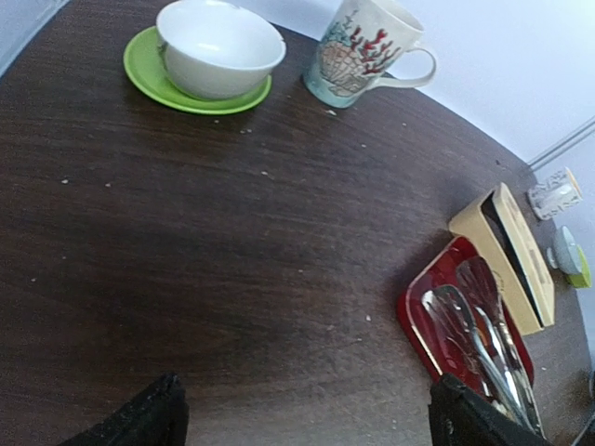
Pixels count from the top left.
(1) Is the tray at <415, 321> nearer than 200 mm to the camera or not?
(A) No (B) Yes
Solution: A
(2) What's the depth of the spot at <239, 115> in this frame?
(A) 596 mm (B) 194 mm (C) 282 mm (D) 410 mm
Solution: C
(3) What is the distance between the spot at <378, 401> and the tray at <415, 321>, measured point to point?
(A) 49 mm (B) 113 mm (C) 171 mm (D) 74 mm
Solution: D
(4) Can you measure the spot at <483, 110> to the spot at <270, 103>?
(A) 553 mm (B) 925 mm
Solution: A
